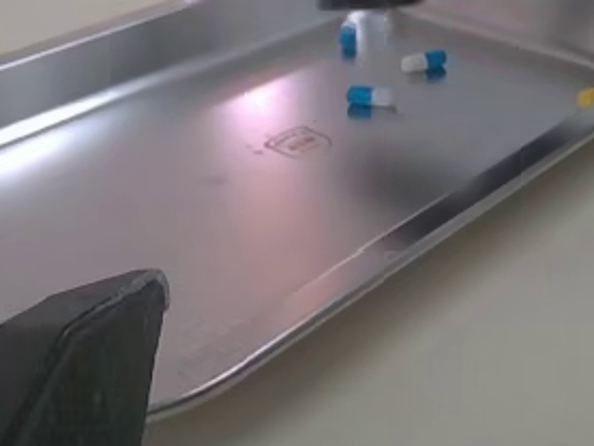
- Estimate depth: point (104, 369). In centimeters, please.
- approx. 8.4 centimetres
- Depth ordering question: point (114, 22) in front of point (513, 434) relative to the camera? Reply YES or NO.
- NO
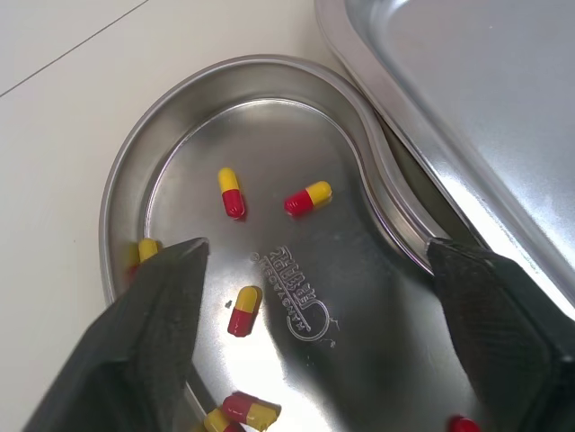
- Estimate depth: point (34, 381). In centimeters, please.
- approx. 14.2 centimetres
- Depth ordering question: point (153, 170) in front of point (225, 350) relative to the camera? Reply YES or NO.
- NO
